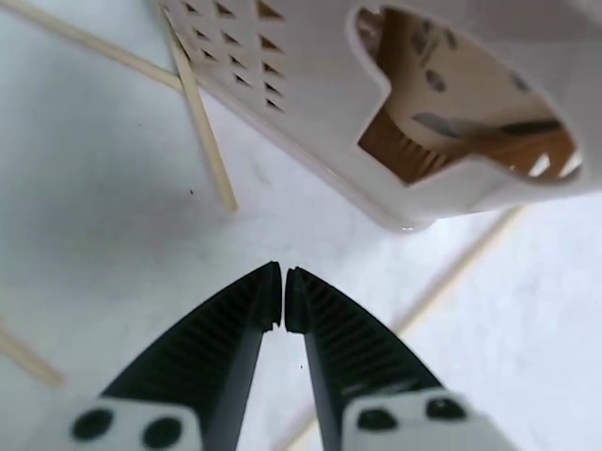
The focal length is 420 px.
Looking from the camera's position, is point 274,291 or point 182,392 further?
point 274,291

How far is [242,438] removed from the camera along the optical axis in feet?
0.60

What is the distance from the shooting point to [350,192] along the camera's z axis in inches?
7.68

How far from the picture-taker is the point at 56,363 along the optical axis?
0.18 meters

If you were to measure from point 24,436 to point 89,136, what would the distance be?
0.13 metres

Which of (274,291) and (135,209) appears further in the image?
(135,209)

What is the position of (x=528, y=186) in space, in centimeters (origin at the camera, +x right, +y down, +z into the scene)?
(4.5, -0.8, 8.8)

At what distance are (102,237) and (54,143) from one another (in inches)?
1.90

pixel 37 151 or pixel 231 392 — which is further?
pixel 37 151

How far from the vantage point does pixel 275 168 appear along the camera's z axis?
7.78 inches

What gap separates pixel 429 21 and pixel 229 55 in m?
0.09

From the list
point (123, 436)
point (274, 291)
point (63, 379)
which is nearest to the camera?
point (123, 436)

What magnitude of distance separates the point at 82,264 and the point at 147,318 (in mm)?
37

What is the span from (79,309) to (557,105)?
0.19 metres

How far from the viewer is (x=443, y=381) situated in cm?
19.3

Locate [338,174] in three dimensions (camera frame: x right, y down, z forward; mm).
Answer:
(13, -23, 189)

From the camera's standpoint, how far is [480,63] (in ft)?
0.24

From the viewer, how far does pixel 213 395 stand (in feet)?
0.27

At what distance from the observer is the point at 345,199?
7.81 inches

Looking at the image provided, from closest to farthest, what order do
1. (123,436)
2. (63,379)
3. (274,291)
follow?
(123,436), (274,291), (63,379)

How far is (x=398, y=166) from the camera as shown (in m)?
0.14

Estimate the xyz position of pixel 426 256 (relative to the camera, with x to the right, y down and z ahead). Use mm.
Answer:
(55, 15, 198)

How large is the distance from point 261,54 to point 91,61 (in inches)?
4.51
